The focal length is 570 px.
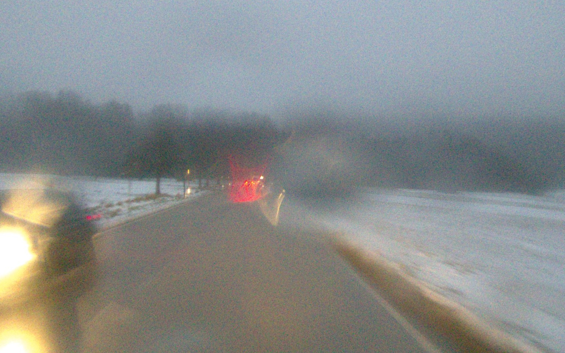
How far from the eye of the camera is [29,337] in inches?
227

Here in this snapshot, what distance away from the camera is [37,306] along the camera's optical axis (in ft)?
25.7

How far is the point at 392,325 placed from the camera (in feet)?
20.1

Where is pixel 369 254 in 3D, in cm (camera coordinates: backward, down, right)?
(-1222, 157, 184)

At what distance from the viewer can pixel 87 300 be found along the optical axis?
7381mm

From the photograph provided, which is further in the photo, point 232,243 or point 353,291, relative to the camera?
point 232,243

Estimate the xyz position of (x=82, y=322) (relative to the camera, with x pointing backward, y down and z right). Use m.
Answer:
(-6.11, 1.50, -2.15)

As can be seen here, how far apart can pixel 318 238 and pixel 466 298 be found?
7.55m

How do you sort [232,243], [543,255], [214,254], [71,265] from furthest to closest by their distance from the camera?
1. [543,255]
2. [232,243]
3. [214,254]
4. [71,265]

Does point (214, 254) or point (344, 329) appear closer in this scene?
point (344, 329)

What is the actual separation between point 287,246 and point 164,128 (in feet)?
137

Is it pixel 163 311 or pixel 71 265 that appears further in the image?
pixel 71 265

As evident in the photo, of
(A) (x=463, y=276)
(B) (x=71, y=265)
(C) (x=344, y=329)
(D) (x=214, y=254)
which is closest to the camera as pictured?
(C) (x=344, y=329)

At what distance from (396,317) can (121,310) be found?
3.20 metres

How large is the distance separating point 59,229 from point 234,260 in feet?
12.1

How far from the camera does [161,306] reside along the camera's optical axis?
702 centimetres

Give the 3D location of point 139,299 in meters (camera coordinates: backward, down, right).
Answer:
(-7.32, 1.51, -1.83)

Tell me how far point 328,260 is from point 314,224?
9.74 m

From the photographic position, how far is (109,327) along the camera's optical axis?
19.7ft

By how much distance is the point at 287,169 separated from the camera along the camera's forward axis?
4877 cm

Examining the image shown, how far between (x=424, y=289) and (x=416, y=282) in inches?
17.2

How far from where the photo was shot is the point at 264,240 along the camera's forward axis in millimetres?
14863

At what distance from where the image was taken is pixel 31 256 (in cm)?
790
